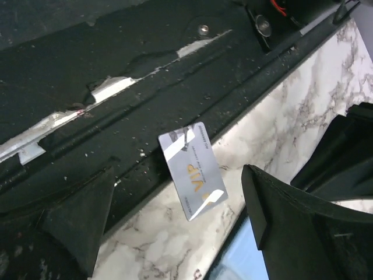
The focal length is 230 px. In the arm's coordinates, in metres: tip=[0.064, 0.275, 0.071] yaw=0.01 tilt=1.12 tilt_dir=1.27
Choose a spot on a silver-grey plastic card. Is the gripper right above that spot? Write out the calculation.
Silver-grey plastic card: at (192, 170)
Going straight down, the gripper lands at: (145, 174)
Error right in the image ≈ 0.048 m
Error up in the image ≈ 0.004 m
Image right, in the arm's axes = (cos(yaw), sin(yaw)) = (cos(0.01), sin(0.01)) = (1.000, 0.010)
Image up, in the arm's axes = (-sin(yaw), cos(yaw)) = (-0.010, 1.000)
Move = error right × image right + error up × image up = 0.048 × (1.000, 0.010) + 0.004 × (-0.010, 1.000) = (0.048, 0.004) m
Target = tip + move = (0.064, 0.275) + (0.048, 0.004) = (0.112, 0.279) m
Distance to move = √(0.048² + 0.004²) = 0.048 m
Lined up (within 0.02 m)? 0.048 ≥ 0.02, so no
